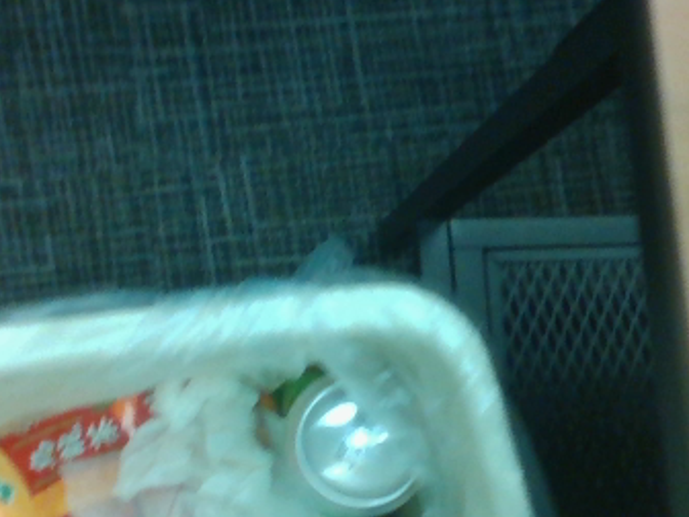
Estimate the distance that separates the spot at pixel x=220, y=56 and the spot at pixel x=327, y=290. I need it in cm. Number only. 30.4
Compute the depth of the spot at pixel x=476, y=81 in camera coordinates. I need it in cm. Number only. 72.5
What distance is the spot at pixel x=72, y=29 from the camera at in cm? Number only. 68.6
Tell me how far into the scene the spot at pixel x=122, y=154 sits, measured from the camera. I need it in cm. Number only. 68.3
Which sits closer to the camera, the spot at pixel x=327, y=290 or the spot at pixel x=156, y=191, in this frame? spot at pixel x=327, y=290
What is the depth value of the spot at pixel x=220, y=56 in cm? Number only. 69.9
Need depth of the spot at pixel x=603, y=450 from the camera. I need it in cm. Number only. 68.9
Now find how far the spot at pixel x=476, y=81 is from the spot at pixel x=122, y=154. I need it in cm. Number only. 20.8
